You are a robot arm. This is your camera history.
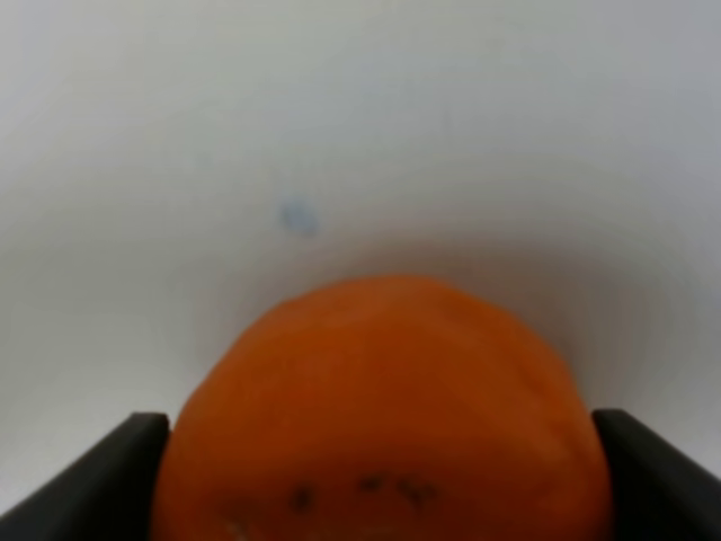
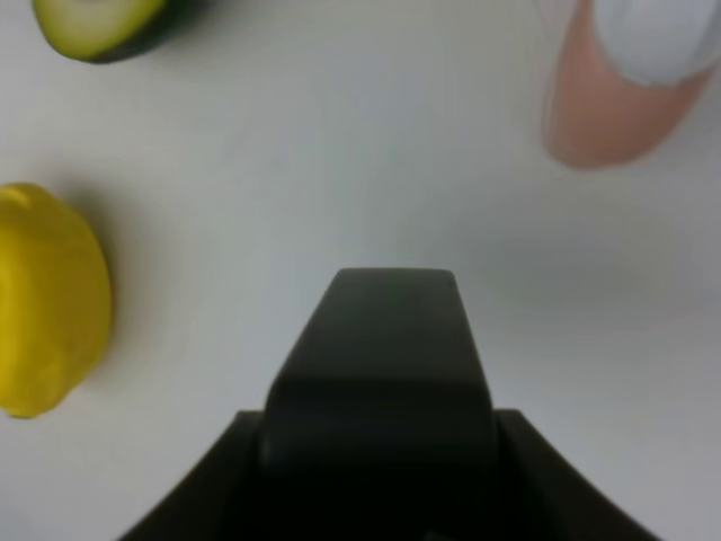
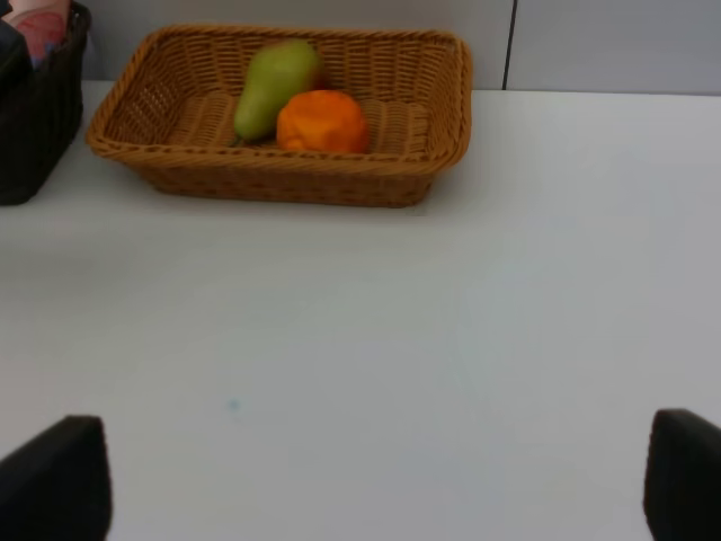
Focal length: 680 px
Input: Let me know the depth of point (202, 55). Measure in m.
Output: approx. 0.644 m
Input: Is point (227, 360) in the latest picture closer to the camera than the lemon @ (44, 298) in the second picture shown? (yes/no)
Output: no
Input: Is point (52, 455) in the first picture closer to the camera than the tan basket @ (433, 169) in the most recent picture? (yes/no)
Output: yes
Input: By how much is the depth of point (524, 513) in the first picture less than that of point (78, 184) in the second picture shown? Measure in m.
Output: 0.194 m
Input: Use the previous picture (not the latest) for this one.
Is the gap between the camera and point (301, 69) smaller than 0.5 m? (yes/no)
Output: yes
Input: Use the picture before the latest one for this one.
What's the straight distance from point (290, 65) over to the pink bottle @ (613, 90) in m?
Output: approx. 0.144 m
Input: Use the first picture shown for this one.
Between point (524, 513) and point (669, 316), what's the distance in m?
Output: approx. 0.061 m
